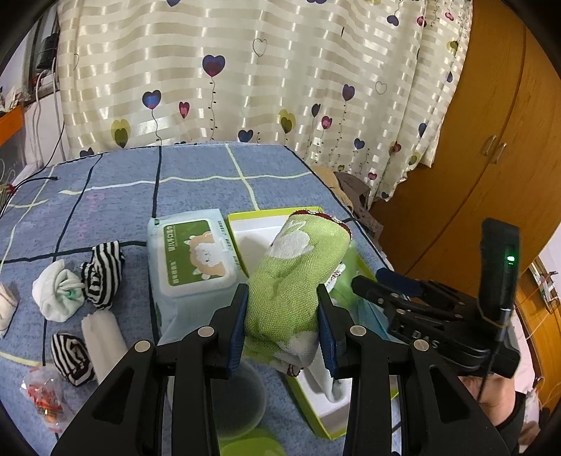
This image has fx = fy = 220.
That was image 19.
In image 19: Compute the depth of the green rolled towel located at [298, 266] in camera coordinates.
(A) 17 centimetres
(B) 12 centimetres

B

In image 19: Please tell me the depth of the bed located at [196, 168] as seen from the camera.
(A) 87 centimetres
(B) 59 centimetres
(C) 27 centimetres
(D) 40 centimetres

D

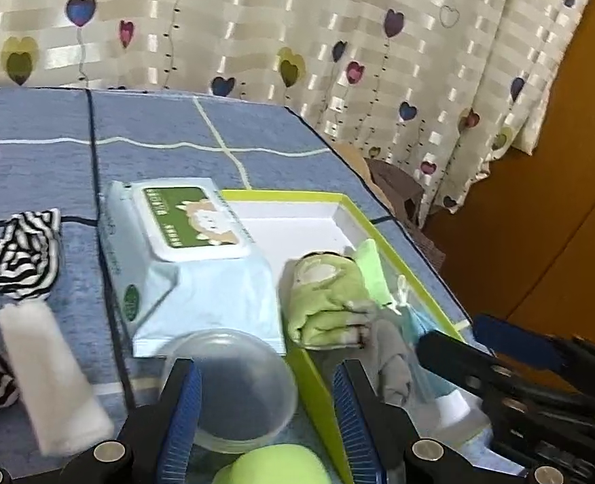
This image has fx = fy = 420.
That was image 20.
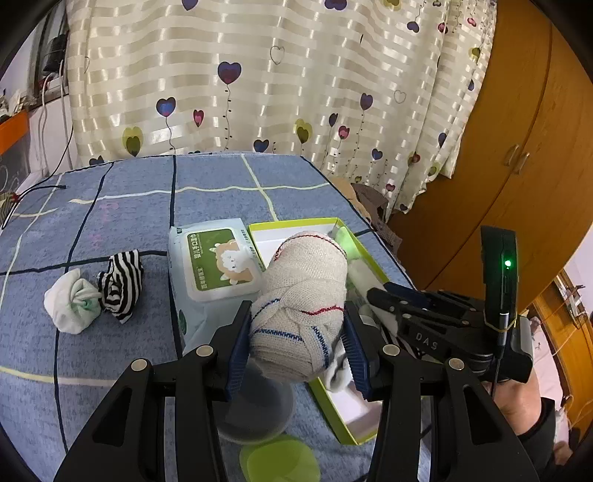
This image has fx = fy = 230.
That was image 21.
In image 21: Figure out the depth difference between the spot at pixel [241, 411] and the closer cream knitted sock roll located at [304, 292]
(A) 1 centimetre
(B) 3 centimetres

B

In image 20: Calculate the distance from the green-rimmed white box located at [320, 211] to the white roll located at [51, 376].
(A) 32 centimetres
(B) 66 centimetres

A

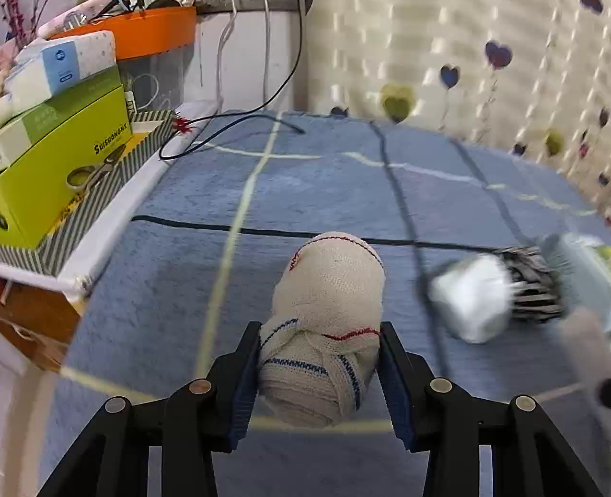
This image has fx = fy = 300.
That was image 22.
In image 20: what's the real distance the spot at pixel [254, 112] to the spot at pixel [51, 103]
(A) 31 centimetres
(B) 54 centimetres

A

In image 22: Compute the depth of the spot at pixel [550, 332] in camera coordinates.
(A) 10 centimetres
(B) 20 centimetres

B

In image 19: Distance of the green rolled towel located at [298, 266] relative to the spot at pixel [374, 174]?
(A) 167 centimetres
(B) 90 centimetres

B

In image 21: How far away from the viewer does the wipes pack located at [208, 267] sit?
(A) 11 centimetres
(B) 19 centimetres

B

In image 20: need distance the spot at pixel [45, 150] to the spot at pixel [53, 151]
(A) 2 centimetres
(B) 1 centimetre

B

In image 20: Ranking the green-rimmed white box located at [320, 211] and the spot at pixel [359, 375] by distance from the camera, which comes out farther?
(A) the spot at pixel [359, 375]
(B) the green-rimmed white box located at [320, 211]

B

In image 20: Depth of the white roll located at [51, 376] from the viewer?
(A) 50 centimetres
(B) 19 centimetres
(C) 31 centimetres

B

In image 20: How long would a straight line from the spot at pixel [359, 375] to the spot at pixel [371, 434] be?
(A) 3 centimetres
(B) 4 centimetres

A

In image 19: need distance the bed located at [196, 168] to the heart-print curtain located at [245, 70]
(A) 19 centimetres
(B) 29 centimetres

B

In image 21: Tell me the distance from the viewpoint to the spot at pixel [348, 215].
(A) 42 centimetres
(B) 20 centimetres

A

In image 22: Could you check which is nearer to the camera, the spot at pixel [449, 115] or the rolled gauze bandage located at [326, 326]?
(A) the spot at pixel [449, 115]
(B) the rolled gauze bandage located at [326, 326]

B

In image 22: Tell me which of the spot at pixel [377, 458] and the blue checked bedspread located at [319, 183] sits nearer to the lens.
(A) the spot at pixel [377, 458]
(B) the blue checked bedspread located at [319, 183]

A

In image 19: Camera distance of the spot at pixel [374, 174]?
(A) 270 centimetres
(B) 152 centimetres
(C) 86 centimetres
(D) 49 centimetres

C

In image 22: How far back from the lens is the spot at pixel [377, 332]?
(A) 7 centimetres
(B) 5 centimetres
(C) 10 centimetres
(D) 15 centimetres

C

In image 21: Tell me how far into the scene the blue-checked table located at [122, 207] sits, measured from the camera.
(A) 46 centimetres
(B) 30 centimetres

B

